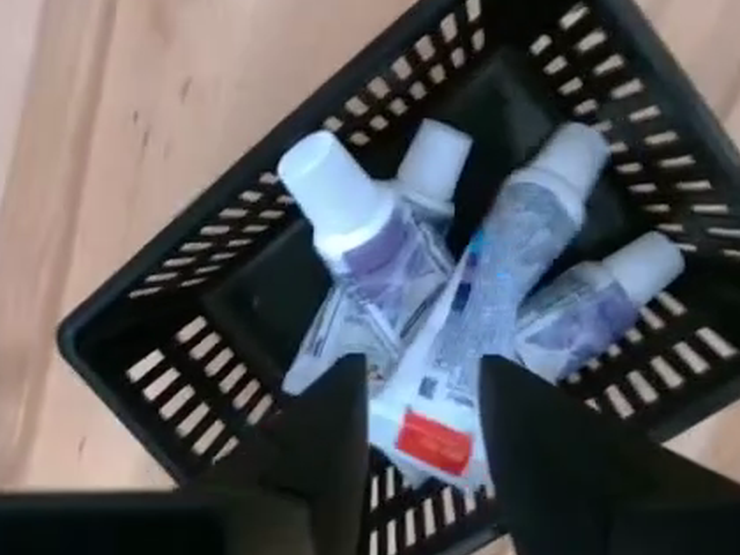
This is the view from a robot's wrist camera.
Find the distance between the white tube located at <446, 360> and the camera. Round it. 0.15 metres.
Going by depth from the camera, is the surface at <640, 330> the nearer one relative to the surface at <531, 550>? No.
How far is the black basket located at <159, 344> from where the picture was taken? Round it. 0.17 metres.
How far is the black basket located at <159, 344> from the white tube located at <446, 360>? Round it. 0.08 metres.
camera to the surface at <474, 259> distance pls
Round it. 0.15 metres.
